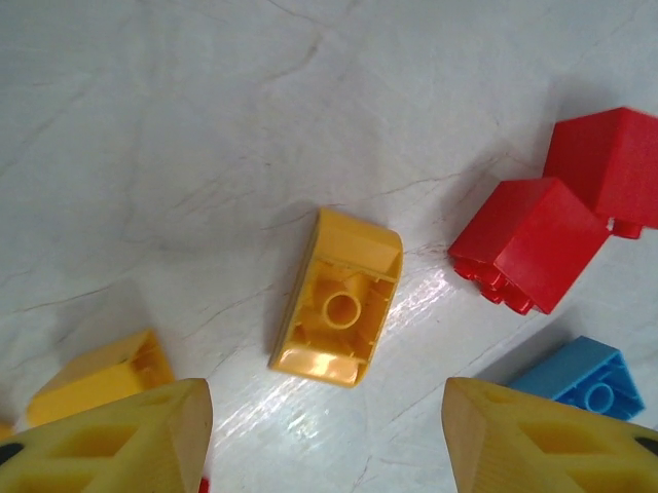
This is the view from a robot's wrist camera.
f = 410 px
After swapping the positions of the red lego at <533, 236> and the sloped yellow lego at <351, 269> in an editor, which side of the red lego at <533, 236> is the sloped yellow lego at <351, 269> on, left or right?
Answer:
right
Keeping the sloped yellow lego at <351, 269> visible while masking the red lego at <533, 236>, from which side of the image should a card slide in: right or left?
Answer:
right
